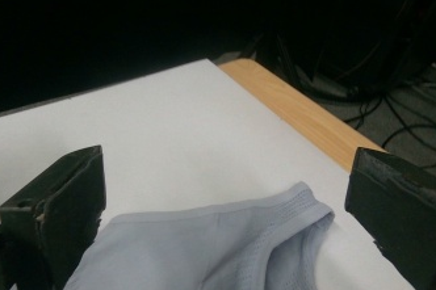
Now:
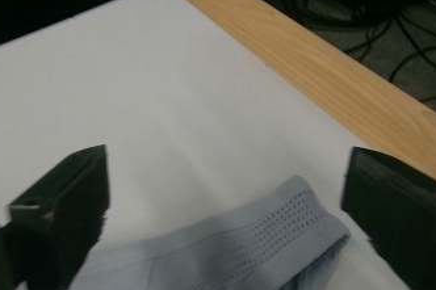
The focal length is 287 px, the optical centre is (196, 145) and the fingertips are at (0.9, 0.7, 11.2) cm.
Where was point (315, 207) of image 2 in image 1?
[312, 199]
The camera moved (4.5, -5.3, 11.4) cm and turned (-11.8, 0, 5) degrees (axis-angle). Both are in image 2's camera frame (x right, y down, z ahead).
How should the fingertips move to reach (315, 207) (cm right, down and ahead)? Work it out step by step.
Same point in image 1: (312, 199)
Lens distortion: small
Without the rotation = (312, 199) rotated by (11.8, 0, -5) degrees = (312, 129)
Parallax in y = 129 - 207 = -78 px
Pixels from centre = 129 - 145 = -16 px
Depth = (focal length · move down - pixels from centre · move ahead) / parallax = (287 · (-5.3) - (-16) · 11.4) / (-78) = (-1521.1 - (-182.4)) / (-78) = -1338.7 / (-78) = 17.2 cm
Right of the camera = (x - centre x) · depth / focal length = (315 - 196) · 17.2 / 287 = 7.1 cm
Down from the camera = (y - centre y) · depth / focal length = (207 - 145) · 17.2 / 287 = 3.7 cm
From the fingertips = (right, down, depth) - fingertips = (7.1, 3.7, 17.2) - (0.9, 0.7, 11.2) = (6.2, 3.0, 6.0) cm
Is that point where the fingertips would close? no
